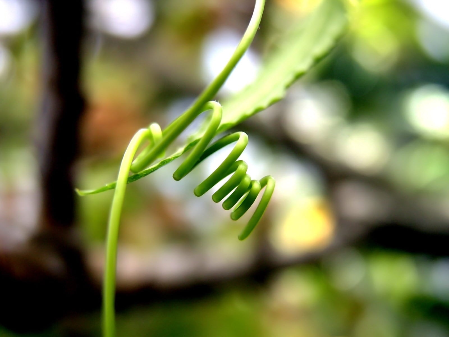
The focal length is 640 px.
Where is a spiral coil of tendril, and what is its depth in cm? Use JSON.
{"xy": [223, 170], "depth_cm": 11.3}
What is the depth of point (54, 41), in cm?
15.0
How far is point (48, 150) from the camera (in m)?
0.165
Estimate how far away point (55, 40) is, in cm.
15.0
